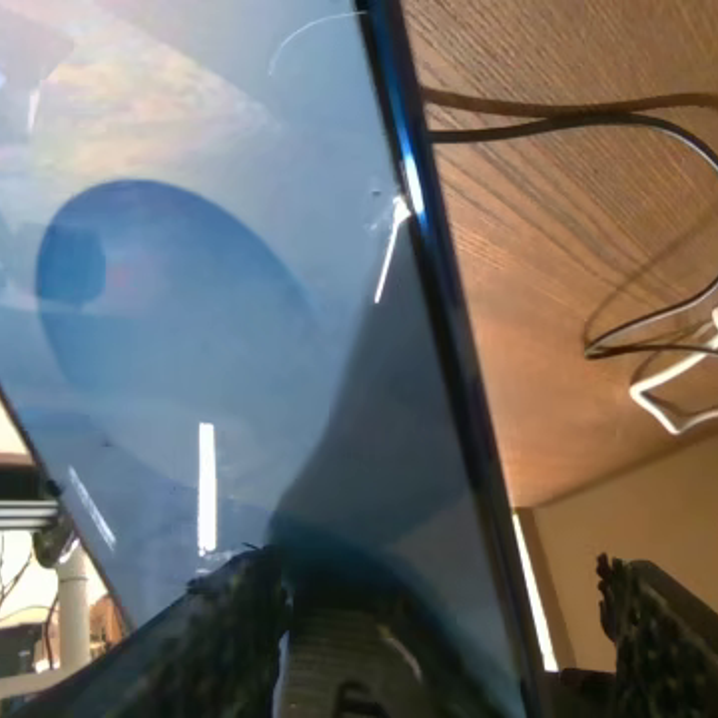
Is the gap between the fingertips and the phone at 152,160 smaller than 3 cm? No
